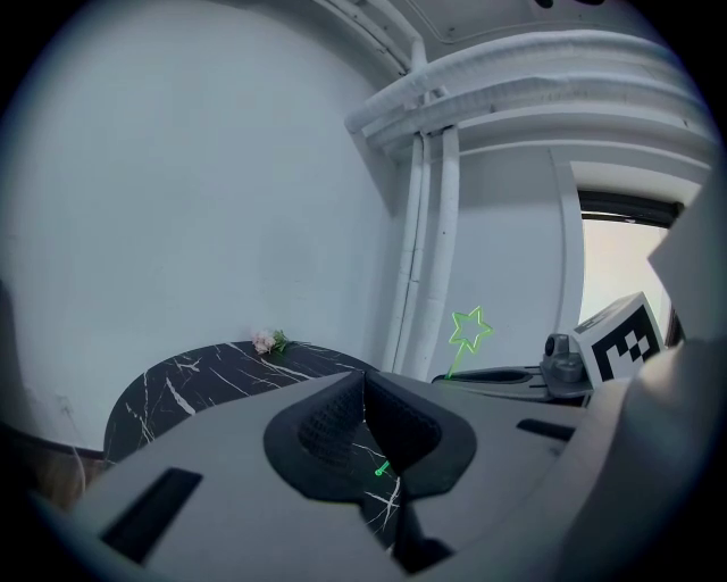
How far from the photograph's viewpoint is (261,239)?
2.309 feet

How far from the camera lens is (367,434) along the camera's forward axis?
0.340 metres

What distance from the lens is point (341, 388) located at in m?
0.083

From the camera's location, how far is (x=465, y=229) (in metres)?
0.933

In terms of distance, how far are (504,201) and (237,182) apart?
1377 mm

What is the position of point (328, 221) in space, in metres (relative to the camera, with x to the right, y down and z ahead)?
(-0.195, -0.392, 0.933)

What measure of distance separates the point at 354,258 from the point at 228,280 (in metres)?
0.727

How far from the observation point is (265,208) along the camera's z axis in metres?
0.689

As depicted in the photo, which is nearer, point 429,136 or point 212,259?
point 212,259

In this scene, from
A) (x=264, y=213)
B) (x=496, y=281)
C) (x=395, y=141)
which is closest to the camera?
(x=264, y=213)

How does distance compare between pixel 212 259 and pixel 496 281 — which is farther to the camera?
pixel 496 281

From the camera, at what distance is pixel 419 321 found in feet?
2.799

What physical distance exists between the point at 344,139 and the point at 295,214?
64.3 cm

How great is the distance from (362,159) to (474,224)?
85.2 cm

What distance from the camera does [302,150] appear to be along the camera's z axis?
2.441ft

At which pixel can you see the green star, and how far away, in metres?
(468,330), 0.904 metres

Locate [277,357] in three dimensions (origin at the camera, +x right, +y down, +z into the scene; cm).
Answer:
(-35.3, 28.2, 64.2)

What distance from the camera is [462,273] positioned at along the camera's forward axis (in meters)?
0.946
